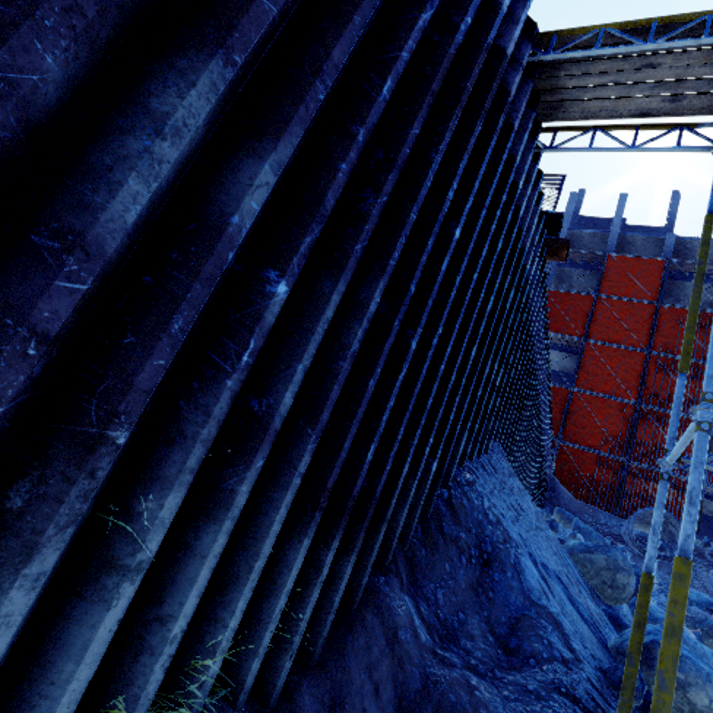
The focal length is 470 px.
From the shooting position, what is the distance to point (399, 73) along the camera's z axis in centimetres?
309

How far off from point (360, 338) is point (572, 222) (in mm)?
50489

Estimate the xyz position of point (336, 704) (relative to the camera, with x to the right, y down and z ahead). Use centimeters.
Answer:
(-17, 275, 392)

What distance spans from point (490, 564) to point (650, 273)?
37434mm

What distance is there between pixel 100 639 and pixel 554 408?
35987 millimetres

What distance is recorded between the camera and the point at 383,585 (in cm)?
496

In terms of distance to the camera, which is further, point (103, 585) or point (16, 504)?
point (103, 585)

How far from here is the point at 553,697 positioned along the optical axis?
4.84 metres

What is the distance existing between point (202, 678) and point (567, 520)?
20.4 metres

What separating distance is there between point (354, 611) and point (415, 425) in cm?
184

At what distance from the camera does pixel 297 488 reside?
3170 millimetres

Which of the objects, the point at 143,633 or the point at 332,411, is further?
the point at 332,411

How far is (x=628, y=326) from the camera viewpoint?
116 feet

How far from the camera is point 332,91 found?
8.97 feet

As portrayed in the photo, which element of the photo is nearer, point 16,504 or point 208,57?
point 16,504

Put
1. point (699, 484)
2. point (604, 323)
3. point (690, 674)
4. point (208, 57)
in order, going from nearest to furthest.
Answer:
point (208, 57)
point (699, 484)
point (690, 674)
point (604, 323)

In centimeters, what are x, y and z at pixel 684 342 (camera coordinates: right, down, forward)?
(336, -17, 505)

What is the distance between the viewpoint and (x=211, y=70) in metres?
1.80

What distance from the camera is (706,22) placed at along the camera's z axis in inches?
194

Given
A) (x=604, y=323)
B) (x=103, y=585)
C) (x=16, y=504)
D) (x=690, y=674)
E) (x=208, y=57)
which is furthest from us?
(x=604, y=323)

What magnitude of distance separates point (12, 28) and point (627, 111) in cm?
735

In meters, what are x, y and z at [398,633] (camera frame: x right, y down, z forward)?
(0.38, 2.60, 4.68)

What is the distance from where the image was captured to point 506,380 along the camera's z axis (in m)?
9.06
